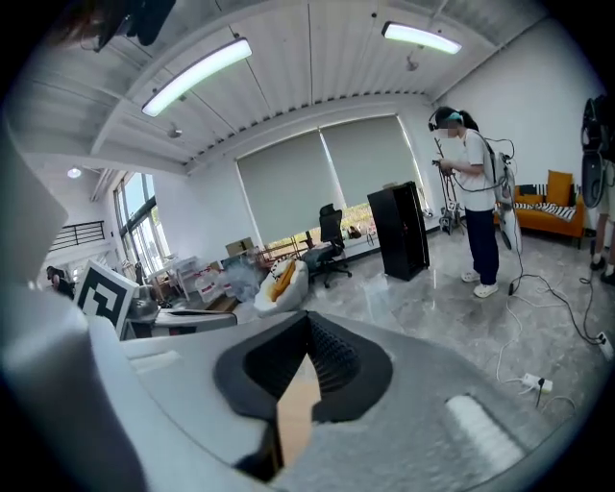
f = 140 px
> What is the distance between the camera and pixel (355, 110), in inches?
About 92.3in.
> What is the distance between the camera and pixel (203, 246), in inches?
About 114.5in.
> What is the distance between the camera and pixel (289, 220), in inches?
About 114.6in.
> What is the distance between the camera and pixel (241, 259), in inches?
About 90.4in.
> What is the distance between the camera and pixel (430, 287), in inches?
About 49.4in.
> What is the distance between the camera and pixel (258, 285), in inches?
About 93.5in.
